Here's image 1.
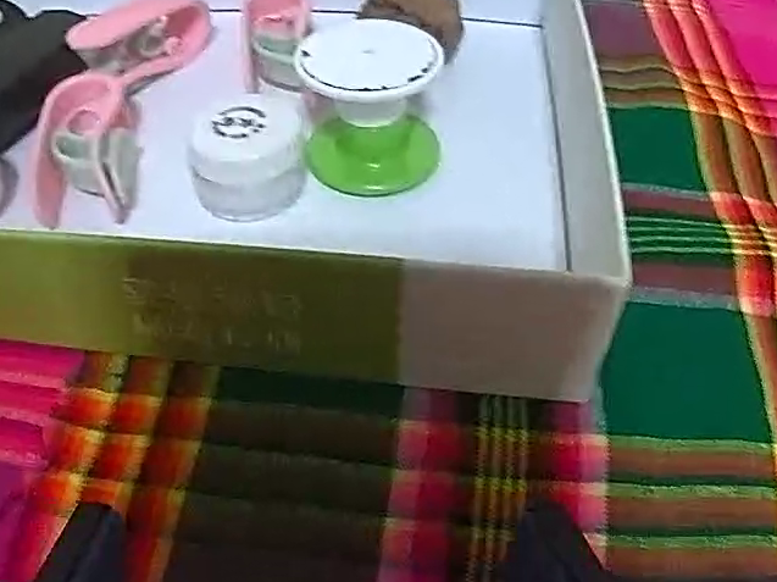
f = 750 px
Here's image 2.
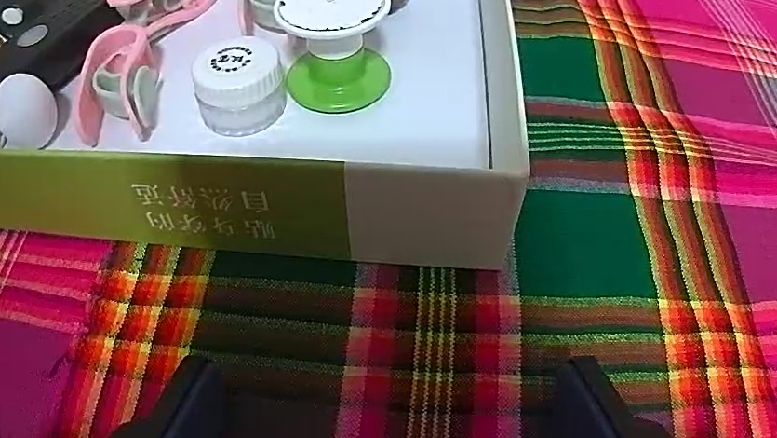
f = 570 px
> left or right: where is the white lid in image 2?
left
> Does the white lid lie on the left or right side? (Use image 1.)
left
